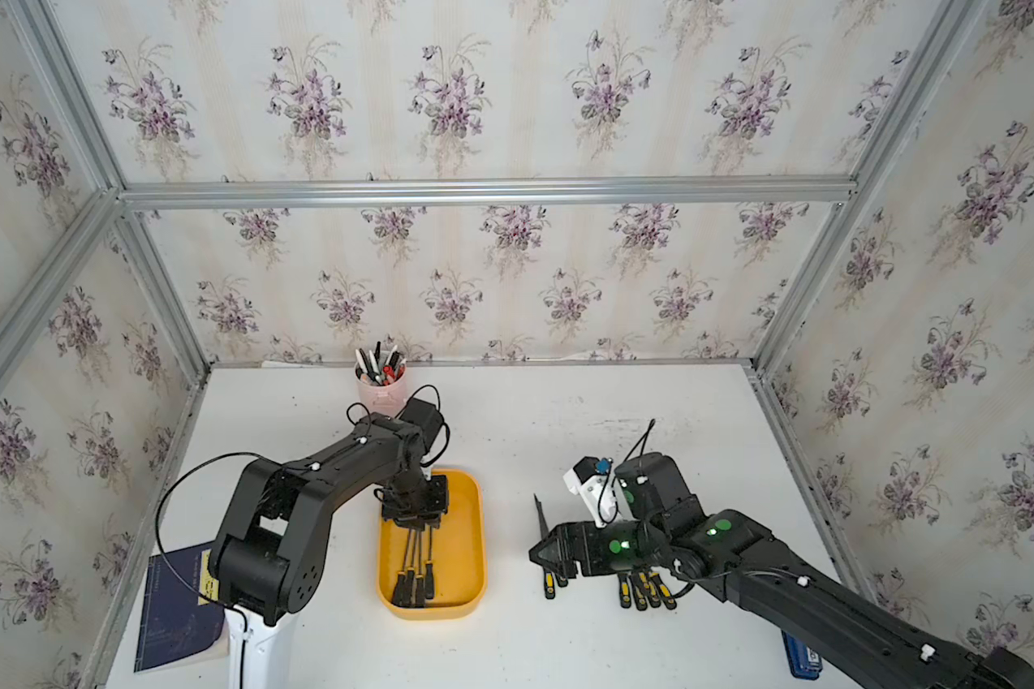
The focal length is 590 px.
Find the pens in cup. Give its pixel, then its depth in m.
(372, 367), 1.091 m
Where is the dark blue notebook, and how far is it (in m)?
(174, 627), 0.870 m
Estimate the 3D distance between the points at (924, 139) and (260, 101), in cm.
97.5
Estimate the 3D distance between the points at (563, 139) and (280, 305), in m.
0.604
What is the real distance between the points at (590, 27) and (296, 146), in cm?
46.5
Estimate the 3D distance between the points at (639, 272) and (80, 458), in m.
1.000
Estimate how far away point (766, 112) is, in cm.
90.5
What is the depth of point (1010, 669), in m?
0.423
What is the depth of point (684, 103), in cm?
89.3
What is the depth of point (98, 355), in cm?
94.7
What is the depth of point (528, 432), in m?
1.127
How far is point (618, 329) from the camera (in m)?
1.218
